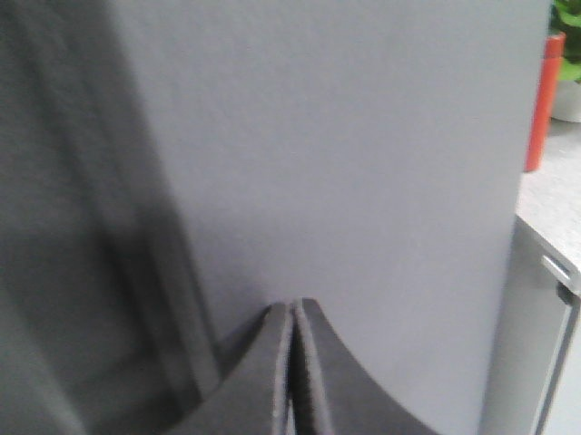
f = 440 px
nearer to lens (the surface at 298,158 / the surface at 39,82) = surface at 39,82
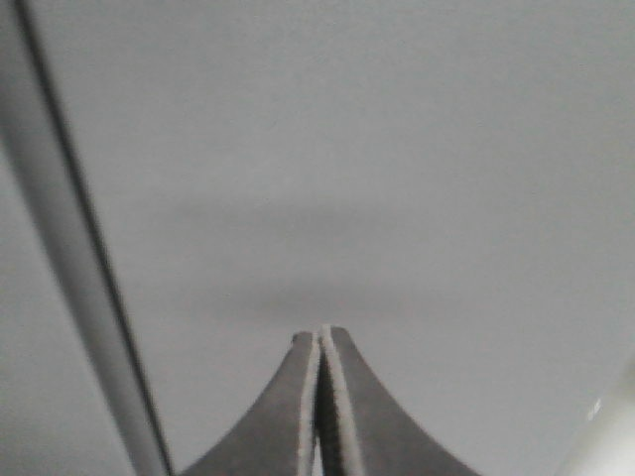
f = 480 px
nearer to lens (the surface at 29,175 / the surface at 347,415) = surface at 347,415
